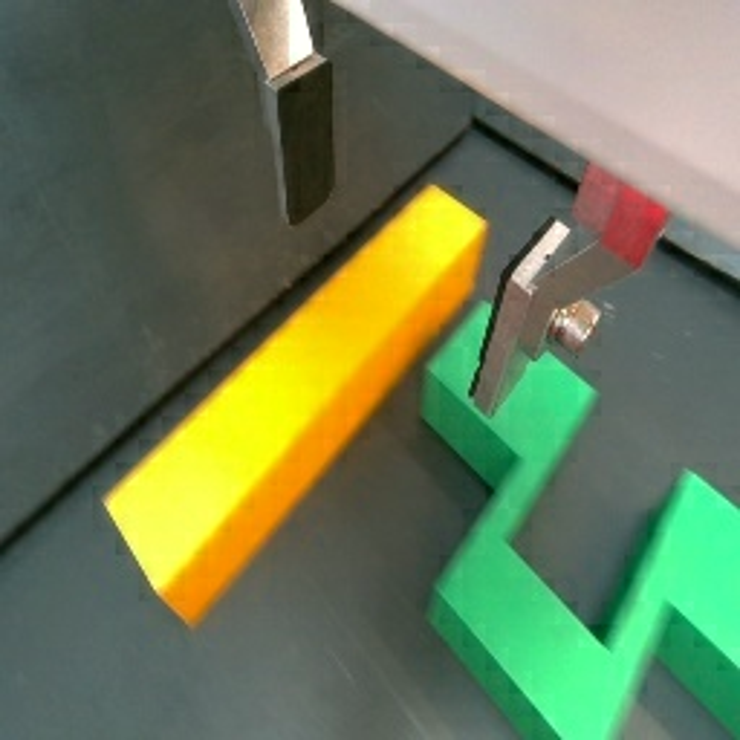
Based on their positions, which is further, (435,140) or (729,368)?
(435,140)

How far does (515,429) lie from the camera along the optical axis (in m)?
0.19

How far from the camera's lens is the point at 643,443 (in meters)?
0.22

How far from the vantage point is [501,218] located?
299mm

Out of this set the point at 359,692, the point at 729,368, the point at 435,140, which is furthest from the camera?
the point at 435,140

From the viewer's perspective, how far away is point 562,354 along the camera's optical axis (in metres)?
0.25

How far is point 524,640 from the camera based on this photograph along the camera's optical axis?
0.500 feet

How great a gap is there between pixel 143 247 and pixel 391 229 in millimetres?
123

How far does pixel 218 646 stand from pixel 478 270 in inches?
8.12

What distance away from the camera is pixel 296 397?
18.9 cm

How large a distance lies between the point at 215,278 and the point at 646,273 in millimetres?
255

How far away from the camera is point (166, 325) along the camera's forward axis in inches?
8.79

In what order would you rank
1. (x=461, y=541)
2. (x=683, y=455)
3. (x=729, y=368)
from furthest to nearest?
(x=729, y=368)
(x=683, y=455)
(x=461, y=541)

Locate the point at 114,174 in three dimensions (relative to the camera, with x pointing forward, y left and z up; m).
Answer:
(0.207, 0.114, 0.069)

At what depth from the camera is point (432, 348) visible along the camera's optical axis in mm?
249

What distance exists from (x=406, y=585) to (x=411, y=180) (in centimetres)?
21.1

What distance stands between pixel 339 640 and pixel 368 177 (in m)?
0.20

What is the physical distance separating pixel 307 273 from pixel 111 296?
0.11m

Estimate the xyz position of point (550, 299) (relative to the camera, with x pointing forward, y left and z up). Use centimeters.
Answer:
(10.7, -4.5, 1.3)

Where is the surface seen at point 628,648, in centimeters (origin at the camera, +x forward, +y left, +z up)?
(15.1, -9.0, -7.0)

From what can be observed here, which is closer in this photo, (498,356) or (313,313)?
(498,356)

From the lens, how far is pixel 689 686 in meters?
0.17

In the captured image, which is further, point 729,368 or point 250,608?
point 729,368
